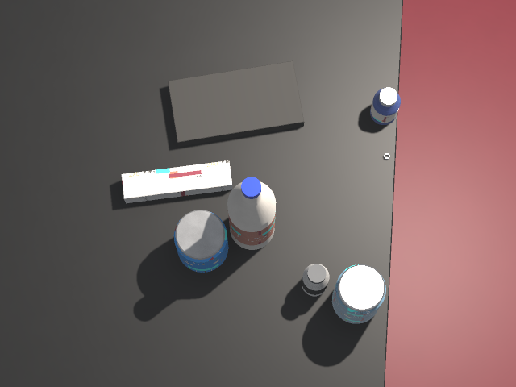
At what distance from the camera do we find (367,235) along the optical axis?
7.530 ft

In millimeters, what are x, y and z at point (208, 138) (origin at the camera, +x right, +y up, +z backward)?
(-85, 94, -2310)

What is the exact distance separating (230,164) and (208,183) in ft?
0.216

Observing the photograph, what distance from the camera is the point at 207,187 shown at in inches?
89.63

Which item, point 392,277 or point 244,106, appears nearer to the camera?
point 244,106

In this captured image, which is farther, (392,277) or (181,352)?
(392,277)

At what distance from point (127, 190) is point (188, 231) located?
6.36 inches

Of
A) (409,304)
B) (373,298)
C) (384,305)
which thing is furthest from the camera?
(409,304)

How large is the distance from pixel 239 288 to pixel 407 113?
105.9cm

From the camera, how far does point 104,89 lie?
235.4 cm

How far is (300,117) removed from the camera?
2312mm

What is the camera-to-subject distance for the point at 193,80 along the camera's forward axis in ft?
7.636

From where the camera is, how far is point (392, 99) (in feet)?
7.386

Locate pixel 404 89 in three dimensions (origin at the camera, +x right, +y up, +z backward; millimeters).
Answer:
(347, 248, -3211)

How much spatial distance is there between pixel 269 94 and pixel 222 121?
93 mm

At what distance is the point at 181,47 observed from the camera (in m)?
2.371

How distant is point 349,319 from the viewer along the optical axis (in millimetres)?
2222
